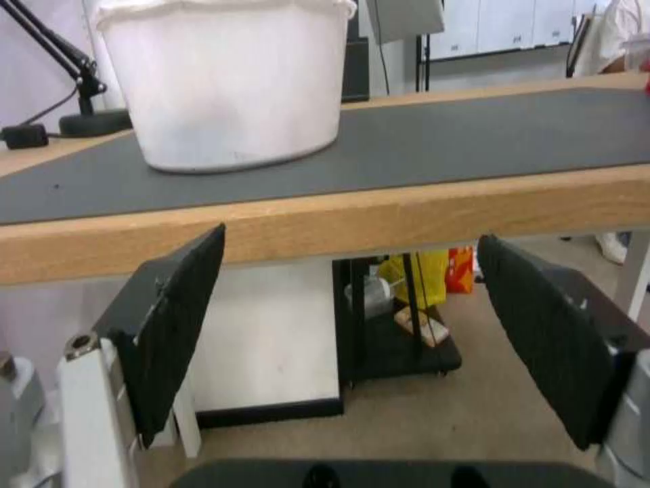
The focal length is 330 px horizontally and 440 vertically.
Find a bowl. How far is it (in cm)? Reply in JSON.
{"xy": [230, 82], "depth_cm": 23.4}
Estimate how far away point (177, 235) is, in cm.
19.4
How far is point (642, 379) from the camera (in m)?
0.067
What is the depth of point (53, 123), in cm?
73.9
